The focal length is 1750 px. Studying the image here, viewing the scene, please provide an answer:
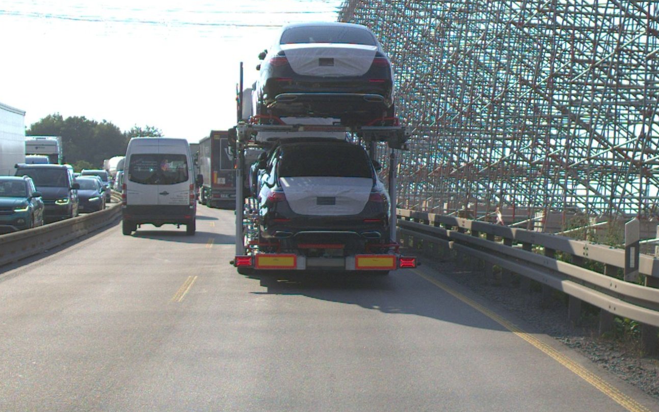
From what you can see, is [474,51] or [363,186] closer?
[363,186]

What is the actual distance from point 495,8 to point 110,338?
48.9m

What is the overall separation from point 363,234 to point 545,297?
2600 mm

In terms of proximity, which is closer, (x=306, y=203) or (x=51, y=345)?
(x=51, y=345)

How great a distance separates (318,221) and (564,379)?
11.9 meters

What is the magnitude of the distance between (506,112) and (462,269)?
97.1 ft

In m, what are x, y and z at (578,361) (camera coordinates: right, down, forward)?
(2.15, 1.33, 15.05)

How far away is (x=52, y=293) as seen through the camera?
22458 mm

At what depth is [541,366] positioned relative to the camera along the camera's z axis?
14647 millimetres

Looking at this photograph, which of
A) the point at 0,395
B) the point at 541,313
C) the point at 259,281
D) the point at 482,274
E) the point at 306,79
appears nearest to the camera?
the point at 0,395

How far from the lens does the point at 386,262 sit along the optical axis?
2382cm

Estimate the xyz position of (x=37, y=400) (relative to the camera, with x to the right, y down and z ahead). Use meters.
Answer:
(-2.00, 1.32, 11.98)

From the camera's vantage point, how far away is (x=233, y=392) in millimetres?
12643

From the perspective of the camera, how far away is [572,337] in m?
17.8

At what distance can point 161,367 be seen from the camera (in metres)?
14.1

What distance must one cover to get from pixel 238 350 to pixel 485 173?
48.6m

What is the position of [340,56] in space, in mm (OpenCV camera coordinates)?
(149, -2002, 23521)

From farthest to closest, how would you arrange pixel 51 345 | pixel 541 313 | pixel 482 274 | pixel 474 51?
pixel 474 51 → pixel 482 274 → pixel 541 313 → pixel 51 345

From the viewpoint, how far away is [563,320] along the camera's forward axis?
64.3ft

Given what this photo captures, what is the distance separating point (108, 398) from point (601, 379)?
397cm

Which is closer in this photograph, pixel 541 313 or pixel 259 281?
pixel 541 313

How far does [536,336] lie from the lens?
57.2 ft

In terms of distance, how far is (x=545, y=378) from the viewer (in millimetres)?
13680
